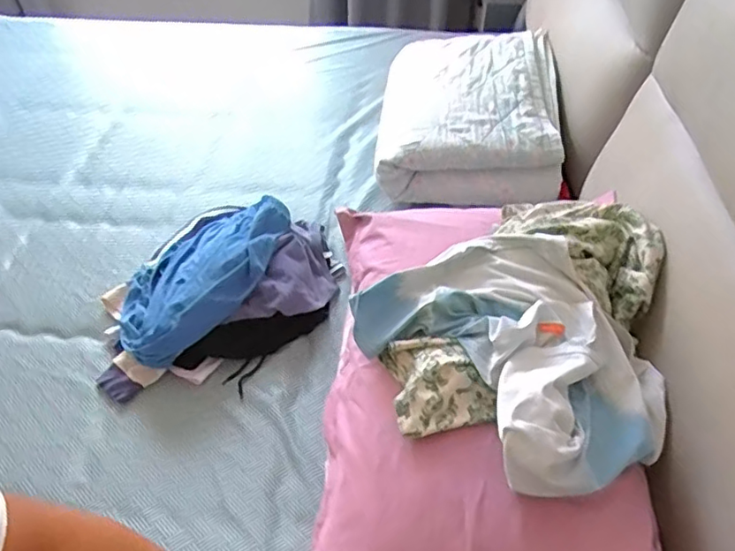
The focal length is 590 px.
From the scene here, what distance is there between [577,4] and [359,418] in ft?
4.128

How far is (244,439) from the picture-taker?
104.5 cm

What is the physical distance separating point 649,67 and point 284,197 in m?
0.846

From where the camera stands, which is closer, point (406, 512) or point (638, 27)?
point (406, 512)

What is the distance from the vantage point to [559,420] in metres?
0.648

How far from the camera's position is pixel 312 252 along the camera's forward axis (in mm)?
1249

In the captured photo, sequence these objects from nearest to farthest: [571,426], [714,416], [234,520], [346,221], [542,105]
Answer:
[571,426] → [714,416] → [234,520] → [346,221] → [542,105]

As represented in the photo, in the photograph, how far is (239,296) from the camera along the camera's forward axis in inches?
43.77

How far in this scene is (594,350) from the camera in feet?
2.418

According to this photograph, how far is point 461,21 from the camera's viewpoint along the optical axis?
2622 mm

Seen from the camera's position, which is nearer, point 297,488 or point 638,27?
point 297,488

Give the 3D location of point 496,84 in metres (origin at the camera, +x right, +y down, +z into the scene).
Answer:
(0.301, -0.445, 1.373)

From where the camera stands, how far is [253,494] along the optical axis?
0.968m

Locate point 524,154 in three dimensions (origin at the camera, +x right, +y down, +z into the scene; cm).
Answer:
(34.2, -26.3, 128.6)

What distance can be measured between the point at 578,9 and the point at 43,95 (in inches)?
60.70

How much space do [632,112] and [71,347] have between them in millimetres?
1187

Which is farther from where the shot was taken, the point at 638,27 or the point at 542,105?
the point at 542,105

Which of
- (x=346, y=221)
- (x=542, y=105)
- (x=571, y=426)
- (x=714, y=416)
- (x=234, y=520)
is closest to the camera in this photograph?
(x=571, y=426)

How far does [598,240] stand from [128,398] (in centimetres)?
86.1

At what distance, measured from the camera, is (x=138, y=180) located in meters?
1.530

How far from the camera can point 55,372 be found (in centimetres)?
113.7

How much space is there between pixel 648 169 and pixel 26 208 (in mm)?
1368

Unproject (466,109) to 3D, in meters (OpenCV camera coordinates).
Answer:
(0.222, -0.373, 1.331)
